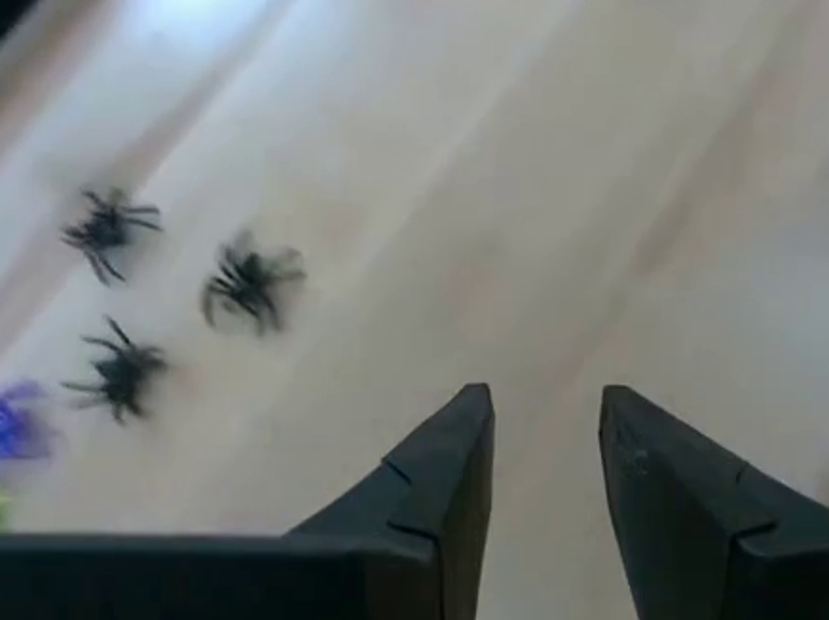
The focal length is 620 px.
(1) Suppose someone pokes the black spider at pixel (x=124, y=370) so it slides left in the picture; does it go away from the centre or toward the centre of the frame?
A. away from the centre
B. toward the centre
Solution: A.
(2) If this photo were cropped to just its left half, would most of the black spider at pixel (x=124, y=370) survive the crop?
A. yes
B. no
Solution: A.
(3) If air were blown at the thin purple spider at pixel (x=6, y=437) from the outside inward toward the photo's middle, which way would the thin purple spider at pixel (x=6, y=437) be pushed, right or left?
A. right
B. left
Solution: A.
